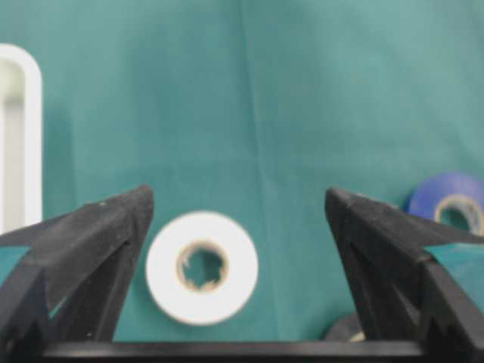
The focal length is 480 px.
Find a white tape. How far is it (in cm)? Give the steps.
Location: (210, 304)
Edge pixels: (201, 212), (201, 324)
Size in pixels = 324 - 212 = 112 px
True size ~ 7.7 cm
Depth = focal length * true size / size in pixels = 480 * 7.7 / 112 = 33.0 cm
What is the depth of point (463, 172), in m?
0.38
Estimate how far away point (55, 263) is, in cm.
9.3
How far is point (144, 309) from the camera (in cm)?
34.2
